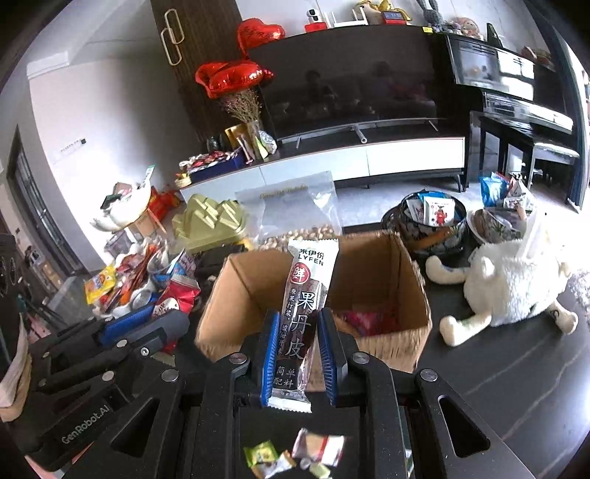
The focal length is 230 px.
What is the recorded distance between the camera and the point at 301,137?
1425 millimetres

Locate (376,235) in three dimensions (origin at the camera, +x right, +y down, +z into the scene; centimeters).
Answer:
(9.8, -2.2, 27.5)

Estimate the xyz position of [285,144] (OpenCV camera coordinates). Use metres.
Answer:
(-0.090, -0.776, 1.479)

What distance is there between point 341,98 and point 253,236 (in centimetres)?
125.5

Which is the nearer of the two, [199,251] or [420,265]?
[420,265]

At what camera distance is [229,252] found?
445 mm

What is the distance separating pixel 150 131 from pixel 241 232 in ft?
9.489

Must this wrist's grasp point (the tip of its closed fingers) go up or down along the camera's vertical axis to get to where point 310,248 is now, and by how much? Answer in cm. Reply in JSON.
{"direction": "up", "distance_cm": 3.9}

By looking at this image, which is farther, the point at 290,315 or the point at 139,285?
the point at 139,285

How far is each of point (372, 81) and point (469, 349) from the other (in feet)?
4.997

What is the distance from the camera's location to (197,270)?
0.428 meters

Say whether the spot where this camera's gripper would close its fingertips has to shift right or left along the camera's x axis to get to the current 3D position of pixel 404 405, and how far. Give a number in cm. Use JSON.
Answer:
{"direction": "right", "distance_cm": 3.8}

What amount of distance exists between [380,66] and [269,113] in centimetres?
81.7

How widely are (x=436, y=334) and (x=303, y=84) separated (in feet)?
4.935

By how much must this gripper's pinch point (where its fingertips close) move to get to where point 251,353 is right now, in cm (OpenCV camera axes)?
(-2.0, 0.4, -4.5)

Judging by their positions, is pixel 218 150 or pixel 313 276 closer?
pixel 313 276

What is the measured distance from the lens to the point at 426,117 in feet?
3.868

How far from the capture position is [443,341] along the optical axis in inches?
10.79

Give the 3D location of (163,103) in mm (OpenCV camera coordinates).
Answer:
(-1938, -2146, 2287)

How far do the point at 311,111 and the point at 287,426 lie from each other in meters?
1.580

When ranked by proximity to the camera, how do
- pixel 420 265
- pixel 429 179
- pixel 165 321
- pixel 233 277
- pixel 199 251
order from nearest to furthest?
pixel 165 321, pixel 233 277, pixel 420 265, pixel 199 251, pixel 429 179

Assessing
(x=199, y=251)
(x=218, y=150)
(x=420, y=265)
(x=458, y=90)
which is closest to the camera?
(x=420, y=265)

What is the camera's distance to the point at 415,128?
1198 mm

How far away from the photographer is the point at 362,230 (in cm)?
51.7

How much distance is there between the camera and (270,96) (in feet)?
4.033

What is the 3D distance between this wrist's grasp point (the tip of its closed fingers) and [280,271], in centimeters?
19.8

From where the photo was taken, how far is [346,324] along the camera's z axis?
0.319 metres
